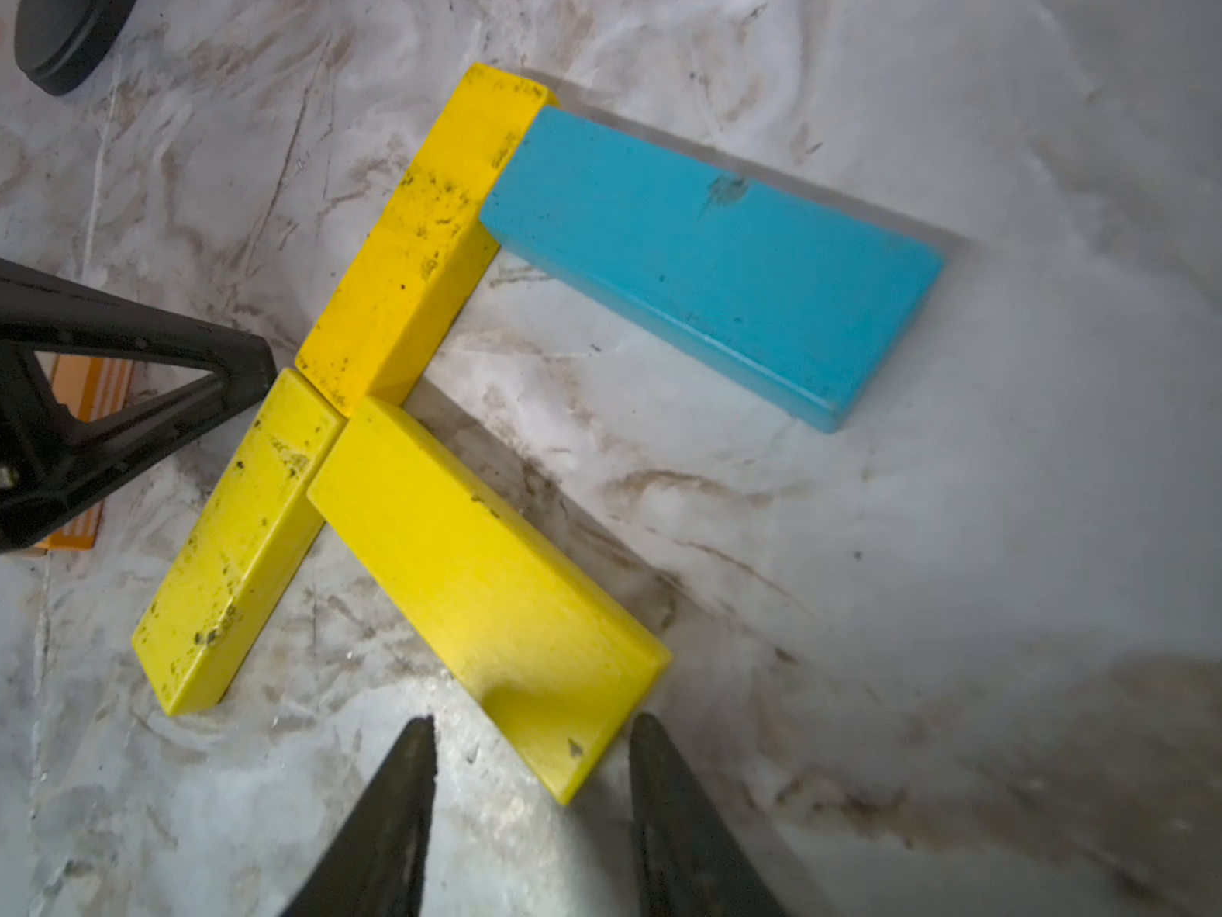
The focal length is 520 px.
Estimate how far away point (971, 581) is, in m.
0.083
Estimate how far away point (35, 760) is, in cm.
18.6
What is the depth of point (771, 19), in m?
0.117
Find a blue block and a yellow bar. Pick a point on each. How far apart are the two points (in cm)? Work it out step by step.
Blue block: pixel (773, 285), depth ≈ 9.1 cm
Yellow bar: pixel (536, 640), depth ≈ 9.7 cm
Gap in the image plane ≈ 7.3 cm
Depth gap = 9.7 - 9.1 = 0.6 cm
Distance = √(gap in the image plane² + depth gap²) = √(7.3² + 0.6²) = 7.3 cm
